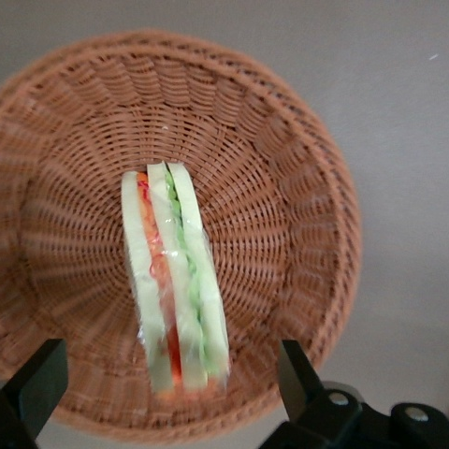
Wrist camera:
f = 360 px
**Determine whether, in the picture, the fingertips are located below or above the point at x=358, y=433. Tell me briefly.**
In the picture, the fingertips are above the point at x=358, y=433.

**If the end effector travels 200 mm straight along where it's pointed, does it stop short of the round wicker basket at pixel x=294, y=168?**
nope

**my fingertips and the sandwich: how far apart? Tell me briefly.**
Measured from the fingertips, the sandwich is 56 mm away.

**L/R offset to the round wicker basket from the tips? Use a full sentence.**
To line the gripper up with the round wicker basket, it needs to move 78 mm right.

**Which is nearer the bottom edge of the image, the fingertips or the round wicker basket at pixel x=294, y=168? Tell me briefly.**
The fingertips are nearer the bottom of the image than the round wicker basket at pixel x=294, y=168.

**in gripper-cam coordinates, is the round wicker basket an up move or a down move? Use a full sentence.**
To aim directly at the round wicker basket, the end effector must shift, in its own camera frame, up.

